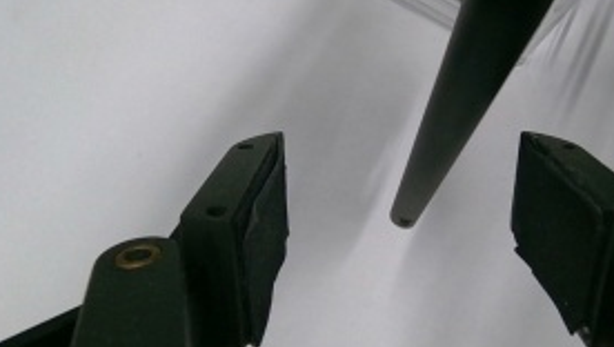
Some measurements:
What's farther from the viewpoint: pixel (290, 78) or pixel (234, 241)? Format: JSON
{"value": "pixel (290, 78)"}
What's farther from the viewpoint: pixel (583, 167) or pixel (18, 288)? Format: JSON
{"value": "pixel (18, 288)"}
the depth at pixel (352, 174), in centimeters? Format: JSON
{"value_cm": 25.9}
Calculate the distance from pixel (290, 78) to pixel (583, 167). Answer in centimeters. Format: JSON
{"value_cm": 20.6}
